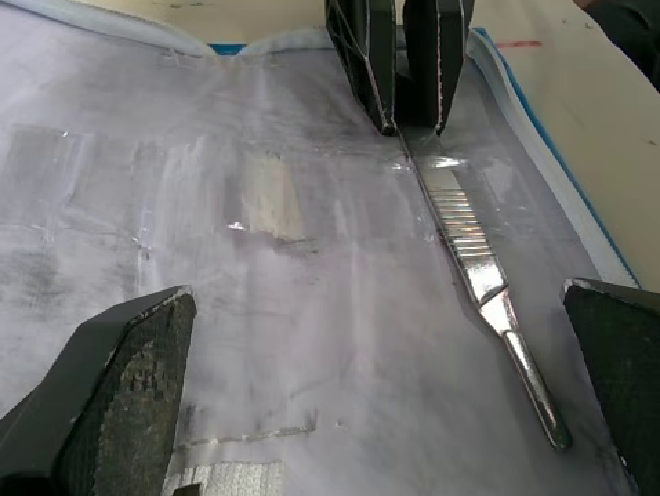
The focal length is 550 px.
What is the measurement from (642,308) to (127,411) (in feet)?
0.24

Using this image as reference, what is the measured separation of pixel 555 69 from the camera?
0.16m

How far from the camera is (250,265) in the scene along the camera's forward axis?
0.11 metres

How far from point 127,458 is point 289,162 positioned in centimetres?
7.6

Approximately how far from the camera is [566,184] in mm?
121

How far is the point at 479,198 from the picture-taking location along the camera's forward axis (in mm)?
121

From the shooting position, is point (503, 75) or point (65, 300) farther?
point (503, 75)

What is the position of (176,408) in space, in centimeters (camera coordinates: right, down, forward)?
(-2.4, 2.5, 8.5)

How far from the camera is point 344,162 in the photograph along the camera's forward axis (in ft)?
0.42

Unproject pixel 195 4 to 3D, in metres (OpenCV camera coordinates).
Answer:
(-0.047, -0.084, 0.188)

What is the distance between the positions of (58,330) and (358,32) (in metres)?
0.10

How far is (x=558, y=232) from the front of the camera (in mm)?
113

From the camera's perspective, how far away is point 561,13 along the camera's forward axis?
0.20 metres

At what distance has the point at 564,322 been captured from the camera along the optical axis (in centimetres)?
10.0

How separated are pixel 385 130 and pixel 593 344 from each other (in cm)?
6.9

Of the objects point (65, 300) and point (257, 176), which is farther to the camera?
point (257, 176)

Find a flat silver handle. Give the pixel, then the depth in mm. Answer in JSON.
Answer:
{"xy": [474, 267], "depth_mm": 108}

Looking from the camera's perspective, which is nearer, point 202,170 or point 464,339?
point 464,339
